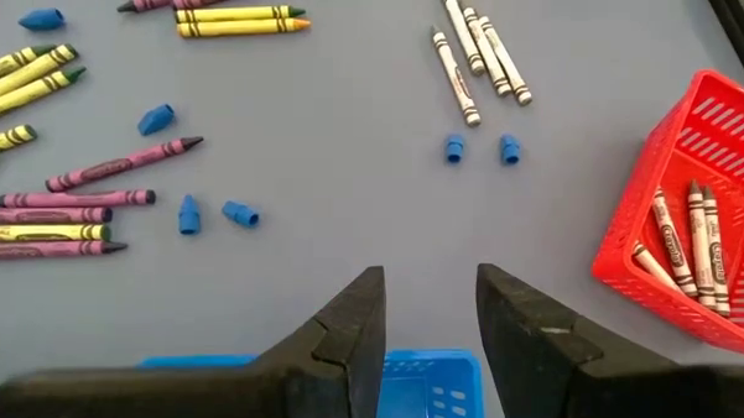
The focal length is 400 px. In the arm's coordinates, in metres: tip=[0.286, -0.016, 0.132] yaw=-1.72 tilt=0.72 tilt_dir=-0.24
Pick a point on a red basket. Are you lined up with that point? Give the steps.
Red basket: pixel (716, 144)
Spot straight below the gripper: (393, 333)
Offset right in the picture ≈ 0.224 m
Offset up in the picture ≈ 0.127 m
Picture right, in the arm's axes = (cos(yaw), sin(yaw)) = (cos(-1.72), sin(-1.72)) = (-0.149, -0.989)
Picture up, in the arm's axes = (-sin(yaw), cos(yaw)) = (0.989, -0.149)
Move = offset right × picture right + offset up × picture up = 0.224 × (-0.149, -0.989) + 0.127 × (0.989, -0.149) = (0.092, -0.240) m
Target = tip + move = (0.286, -0.016) + (0.092, -0.240) = (0.378, -0.256) m
Length of the move = √(0.092² + (-0.240)²) = 0.257 m
Lined up (within 0.02 m)? 0.257 ≥ 0.02, so no
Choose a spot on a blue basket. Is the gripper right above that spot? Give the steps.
Blue basket: pixel (430, 414)
Spot straight below the gripper: (393, 333)
Offset right in the picture ≈ 0.020 m
Offset up in the picture ≈ -0.045 m
Picture right, in the arm's axes = (cos(yaw), sin(yaw)) = (cos(-1.72), sin(-1.72)) = (-0.149, -0.989)
Picture up, in the arm's axes = (-sin(yaw), cos(yaw)) = (0.989, -0.149)
Move = offset right × picture right + offset up × picture up = 0.020 × (-0.149, -0.989) + (-0.045) × (0.989, -0.149) = (-0.047, -0.013) m
Target = tip + move = (0.286, -0.016) + (-0.047, -0.013) = (0.239, -0.029) m
Length of the move = √((-0.047)² + (-0.013)²) = 0.049 m
Lined up (within 0.02 m)? 0.049 ≥ 0.02, so no
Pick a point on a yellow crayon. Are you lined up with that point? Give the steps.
Yellow crayon: pixel (284, 25)
Spot straight below the gripper: (393, 333)
Offset right in the picture ≈ -0.082 m
Offset up in the picture ≈ 0.213 m
Picture right, in the arm's axes = (cos(yaw), sin(yaw)) = (cos(-1.72), sin(-1.72)) = (-0.149, -0.989)
Picture up, in the arm's axes = (-sin(yaw), cos(yaw)) = (0.989, -0.149)
Move = offset right × picture right + offset up × picture up = -0.082 × (-0.149, -0.989) + 0.213 × (0.989, -0.149) = (0.223, 0.049) m
Target = tip + move = (0.286, -0.016) + (0.223, 0.049) = (0.509, 0.033) m
Length of the move = √(0.223² + 0.049²) = 0.228 m
Lined up (within 0.02 m)? 0.228 ≥ 0.02, so no
